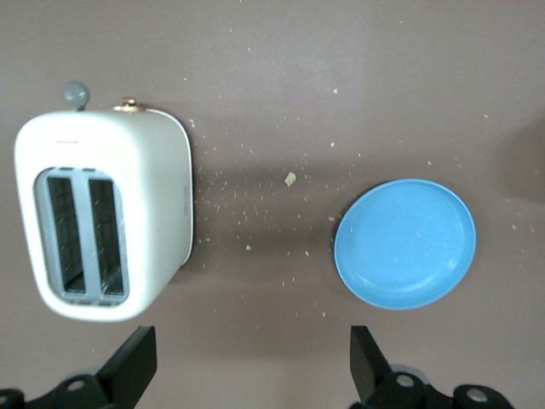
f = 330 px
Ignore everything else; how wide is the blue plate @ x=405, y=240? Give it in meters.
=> about 0.198 meters
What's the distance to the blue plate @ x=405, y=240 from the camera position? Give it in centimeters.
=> about 48.2 centimeters
